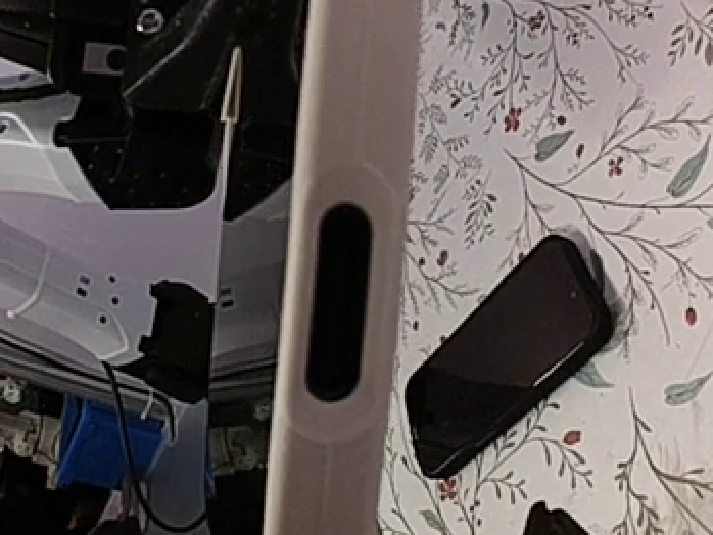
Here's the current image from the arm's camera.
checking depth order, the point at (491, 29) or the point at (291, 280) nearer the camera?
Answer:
the point at (291, 280)
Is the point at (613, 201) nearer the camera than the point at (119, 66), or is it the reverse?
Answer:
the point at (119, 66)
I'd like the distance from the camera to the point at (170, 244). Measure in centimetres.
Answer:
77.6 cm
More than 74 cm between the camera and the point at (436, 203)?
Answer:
no
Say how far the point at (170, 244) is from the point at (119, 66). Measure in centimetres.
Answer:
61.0 cm
